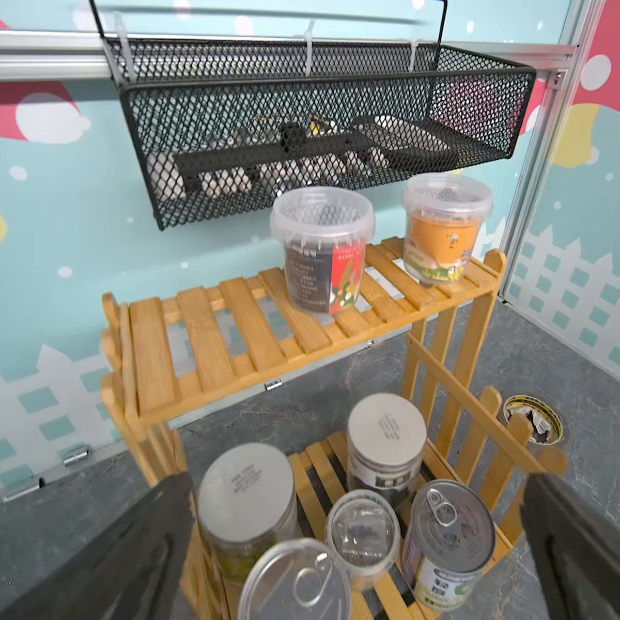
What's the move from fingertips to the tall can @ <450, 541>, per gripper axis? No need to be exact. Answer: right 8 cm / down 22 cm / forward 12 cm
